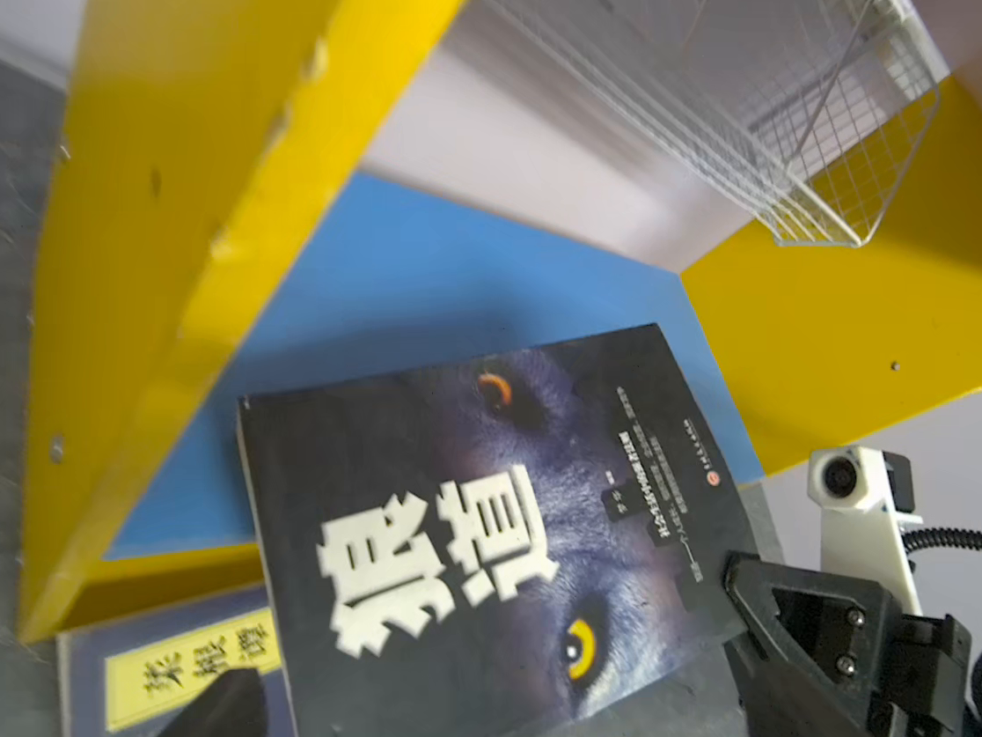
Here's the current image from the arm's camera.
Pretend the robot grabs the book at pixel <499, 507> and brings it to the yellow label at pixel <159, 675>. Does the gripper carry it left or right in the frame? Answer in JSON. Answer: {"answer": "left"}
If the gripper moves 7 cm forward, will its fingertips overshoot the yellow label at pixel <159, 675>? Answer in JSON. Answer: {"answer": false}
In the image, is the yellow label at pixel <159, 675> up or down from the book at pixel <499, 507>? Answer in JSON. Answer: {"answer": "down"}
